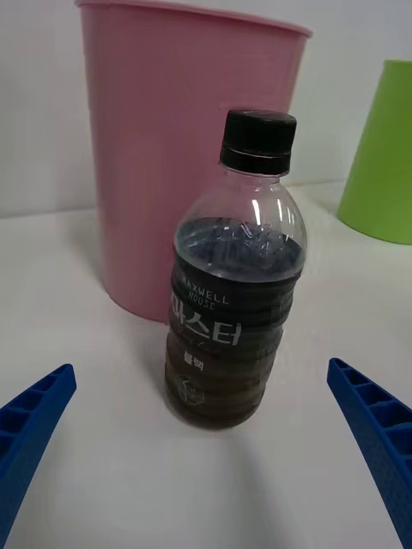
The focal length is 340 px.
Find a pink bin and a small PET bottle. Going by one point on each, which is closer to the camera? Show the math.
Pink bin: pixel (184, 146), depth: about 21.3 cm
Small PET bottle: pixel (233, 274), depth: about 15.0 cm
Comparison: 15.0 < 21.3
Answer: small PET bottle
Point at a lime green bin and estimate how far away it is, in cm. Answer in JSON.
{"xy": [382, 154], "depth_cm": 45.8}
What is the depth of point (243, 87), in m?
0.199
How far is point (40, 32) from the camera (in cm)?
36.0
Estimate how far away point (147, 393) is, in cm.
23.6
